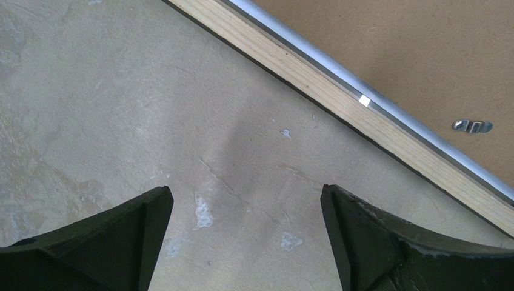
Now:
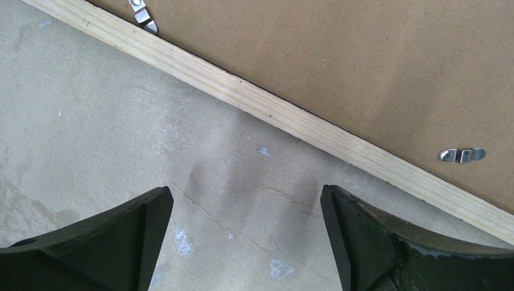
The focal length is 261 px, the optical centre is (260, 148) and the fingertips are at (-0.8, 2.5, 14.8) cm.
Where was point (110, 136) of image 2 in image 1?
[144, 110]
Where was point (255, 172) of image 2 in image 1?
[276, 151]
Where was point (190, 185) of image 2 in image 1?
[216, 160]
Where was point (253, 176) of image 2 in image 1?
[274, 154]
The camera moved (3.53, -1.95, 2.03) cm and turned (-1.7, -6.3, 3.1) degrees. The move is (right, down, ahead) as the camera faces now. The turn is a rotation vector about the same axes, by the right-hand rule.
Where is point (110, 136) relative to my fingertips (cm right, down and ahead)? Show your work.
Match in image 1: (144, 110)
Lens distortion: small
Corrected for the turn = (144, 110) rotated by (1.7, 6.3, -3.1) degrees = (174, 109)
Shift in x = 174 - 110 = 64 px
Pixels from centre = 174 - 260 = -86 px
Depth = (focal length × move right - pixels from centre × move ahead) / shift = (261 × 3.53 - (-86) × 2.03) / 64 = (921.33 - (-174.58)) / 64 = 1095.91 / 64 = 17.1 cm
Right of the camera = (x - centre x) × depth / focal length = (110 - 260) × 17.1 / 261 = -9.8 cm
Down from the camera = (y - centre y) × depth / focal length = (136 - 148) × 17.1 / 261 = -0.8 cm
From the fingertips = (right, down, depth) - fingertips = (-9.8, -0.8, 17.1) - (-0.8, 2.5, 14.8) = (-9.0, -3.3, 2.3) cm
Between the fingers? no
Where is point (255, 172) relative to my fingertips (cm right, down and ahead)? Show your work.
Match in image 1: (276, 151)
Lens distortion: small
Corrected for the turn = (276, 151) rotated by (1.7, 6.3, -3.1) degrees = (305, 142)
Shift in x = 305 - 255 = 50 px
Pixels from centre = 305 - 260 = 45 px
Depth = (focal length × move right - pixels from centre × move ahead) / shift = (261 × 3.53 - 45 × 2.03) / 50 = (921.33 - 91.35) / 50 = 829.98 / 50 = 16.6 cm
Right of the camera = (x - centre x) × depth / focal length = (255 - 260) × 16.6 / 261 = -0.3 cm
Down from the camera = (y - centre y) × depth / focal length = (172 - 148) × 16.6 / 261 = 1.5 cm
From the fingertips = (right, down, depth) - fingertips = (-0.3, 1.5, 16.6) - (-0.8, 2.5, 14.8) = (0.5, -1.0, 1.8) cm
Between the fingers? no
